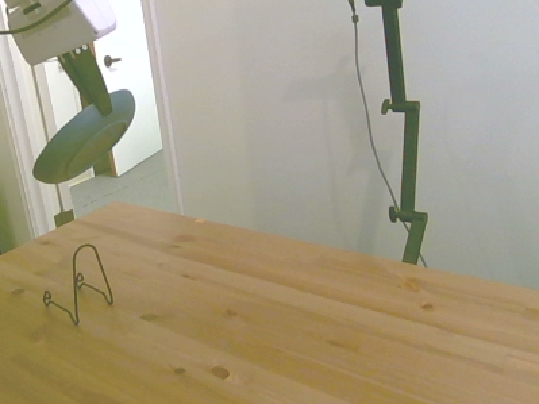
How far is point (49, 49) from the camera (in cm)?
70.9
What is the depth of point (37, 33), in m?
0.707
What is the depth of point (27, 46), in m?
0.742
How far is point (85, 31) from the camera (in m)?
0.635
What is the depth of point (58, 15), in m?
0.657
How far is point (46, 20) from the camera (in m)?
0.681
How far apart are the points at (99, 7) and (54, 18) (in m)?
0.075
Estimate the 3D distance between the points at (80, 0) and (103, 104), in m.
0.160
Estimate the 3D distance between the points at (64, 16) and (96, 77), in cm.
9.8
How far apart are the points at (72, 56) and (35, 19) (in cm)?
6.8
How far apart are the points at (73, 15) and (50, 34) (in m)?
0.070
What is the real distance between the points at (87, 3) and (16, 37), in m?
0.181
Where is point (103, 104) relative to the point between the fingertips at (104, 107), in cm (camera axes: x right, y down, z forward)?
0.0, -0.3, -1.2
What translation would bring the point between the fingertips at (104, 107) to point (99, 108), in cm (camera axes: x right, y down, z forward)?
-0.6, 0.3, -1.1
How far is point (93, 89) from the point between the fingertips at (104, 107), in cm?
3.5
